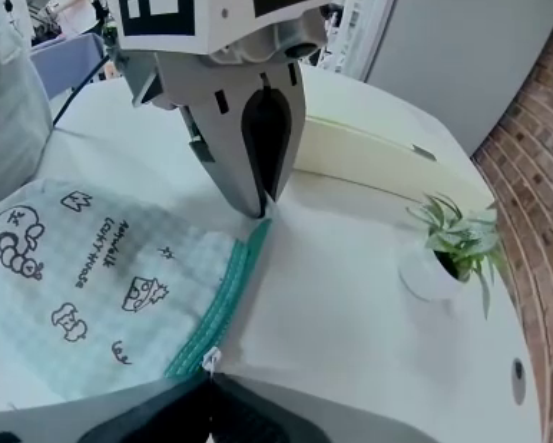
Tell me how far it is between the spot at pixel (109, 202) and the spot at pixel (43, 308).
A) 0.074 m
B) 0.331 m
C) 0.122 m
D) 0.201 m

A

Tell me how far it is between the spot at pixel (381, 265) and the spot at pixel (284, 275).
A) 0.230 m
B) 0.097 m
C) 0.149 m

B

Tell me how far it is between the spot at pixel (40, 293) and the spot at pixel (274, 291).
A) 0.098 m
B) 0.146 m
C) 0.218 m
D) 0.326 m

B

